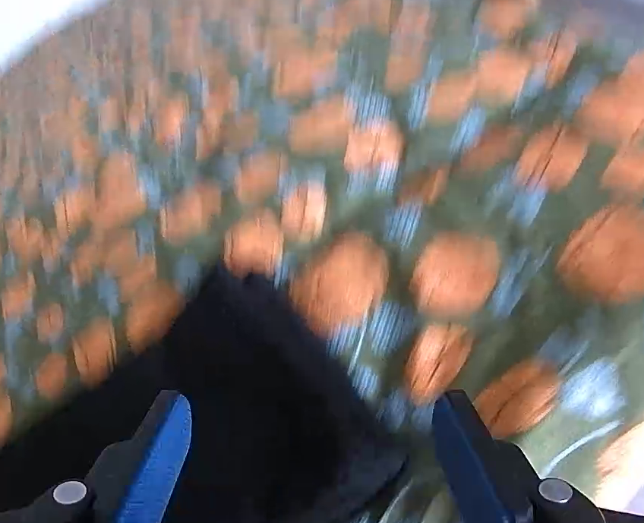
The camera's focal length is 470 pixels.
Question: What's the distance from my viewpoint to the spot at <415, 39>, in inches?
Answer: About 13.0 in.

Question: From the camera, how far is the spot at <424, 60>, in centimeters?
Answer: About 30.6 cm.

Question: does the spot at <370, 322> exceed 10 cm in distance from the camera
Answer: Yep.

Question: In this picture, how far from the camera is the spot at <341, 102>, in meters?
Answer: About 0.307 m.

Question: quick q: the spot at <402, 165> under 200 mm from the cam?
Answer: Nope.

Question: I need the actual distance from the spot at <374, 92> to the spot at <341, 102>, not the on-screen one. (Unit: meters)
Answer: About 0.024 m.

